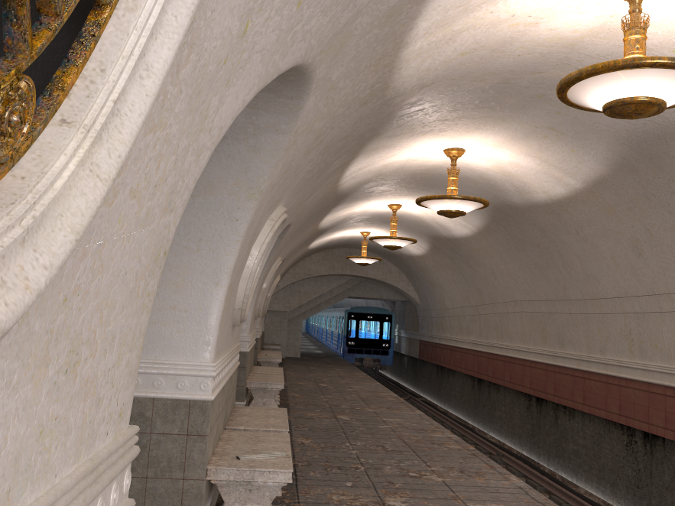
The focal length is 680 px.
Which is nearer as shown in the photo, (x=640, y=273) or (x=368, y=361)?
(x=640, y=273)

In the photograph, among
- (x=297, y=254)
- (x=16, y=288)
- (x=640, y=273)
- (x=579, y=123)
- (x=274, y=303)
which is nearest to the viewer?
(x=16, y=288)

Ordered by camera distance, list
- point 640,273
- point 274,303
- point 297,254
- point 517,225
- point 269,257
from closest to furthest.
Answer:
1. point 640,273
2. point 269,257
3. point 517,225
4. point 297,254
5. point 274,303

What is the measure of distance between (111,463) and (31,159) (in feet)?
3.79

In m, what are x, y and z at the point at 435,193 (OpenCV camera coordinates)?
(1.81, -1.10, 12.55)

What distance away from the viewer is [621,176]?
8111mm

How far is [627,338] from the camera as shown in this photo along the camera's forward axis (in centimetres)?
995

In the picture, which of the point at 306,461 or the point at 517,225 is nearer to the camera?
the point at 306,461

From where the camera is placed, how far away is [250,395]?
1295 cm

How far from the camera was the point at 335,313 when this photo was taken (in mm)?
33056

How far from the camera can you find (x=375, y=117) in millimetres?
6508

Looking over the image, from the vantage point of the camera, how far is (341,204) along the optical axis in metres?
12.5

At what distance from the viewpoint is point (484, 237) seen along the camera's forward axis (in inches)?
546

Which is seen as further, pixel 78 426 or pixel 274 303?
pixel 274 303

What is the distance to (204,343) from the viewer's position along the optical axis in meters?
4.81

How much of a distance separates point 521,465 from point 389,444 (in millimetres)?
4394

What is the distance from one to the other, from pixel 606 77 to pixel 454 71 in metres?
1.94

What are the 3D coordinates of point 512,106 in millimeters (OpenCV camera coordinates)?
(1919, -1605, 7405)

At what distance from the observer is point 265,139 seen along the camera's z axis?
14.0 feet

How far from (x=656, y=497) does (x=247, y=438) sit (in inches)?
247

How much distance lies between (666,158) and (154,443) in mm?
5834

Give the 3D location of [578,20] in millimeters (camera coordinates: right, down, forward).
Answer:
(1866, -1804, 5223)

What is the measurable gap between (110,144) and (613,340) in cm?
1051
